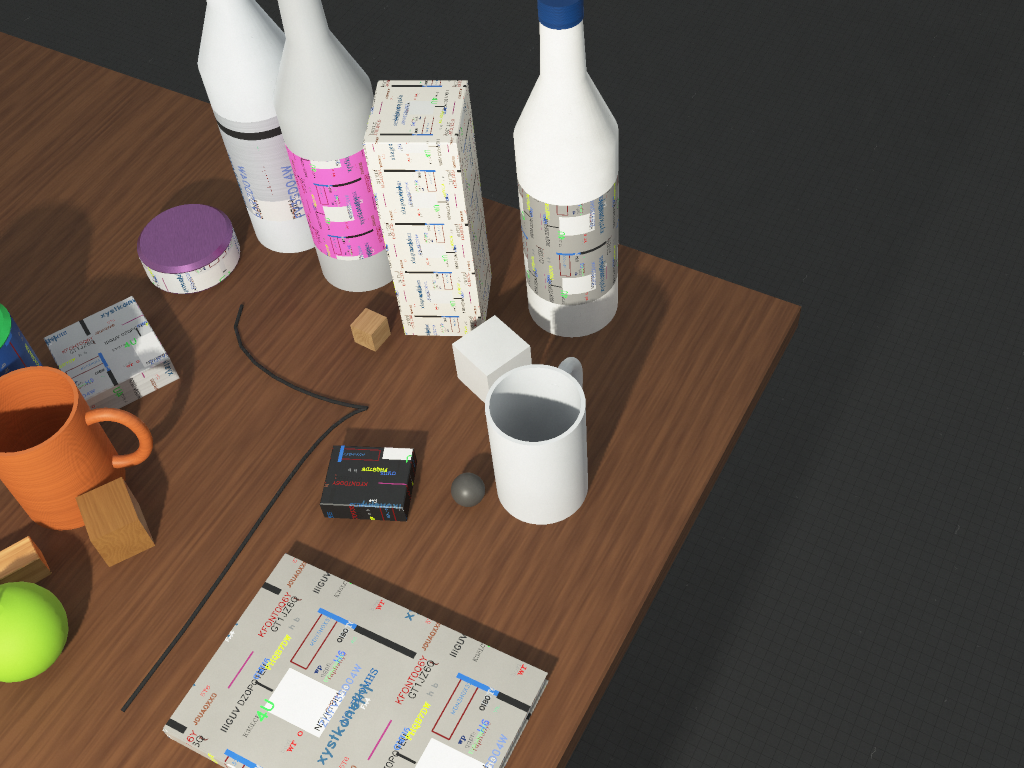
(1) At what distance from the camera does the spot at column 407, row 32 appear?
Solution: approx. 263.8 centimetres
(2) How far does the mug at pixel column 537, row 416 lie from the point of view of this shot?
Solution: approx. 85.5 centimetres
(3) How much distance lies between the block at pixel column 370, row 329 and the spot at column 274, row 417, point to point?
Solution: approx. 10.6 centimetres
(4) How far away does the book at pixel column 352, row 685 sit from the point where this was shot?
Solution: approx. 76.9 centimetres
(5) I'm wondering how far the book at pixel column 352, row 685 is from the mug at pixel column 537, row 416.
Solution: approx. 23.3 centimetres
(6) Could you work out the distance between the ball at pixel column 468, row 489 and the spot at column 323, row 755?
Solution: approx. 21.2 centimetres
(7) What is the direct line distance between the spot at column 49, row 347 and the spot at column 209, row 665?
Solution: approx. 33.0 centimetres
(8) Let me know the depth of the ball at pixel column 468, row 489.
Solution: approx. 84.5 centimetres
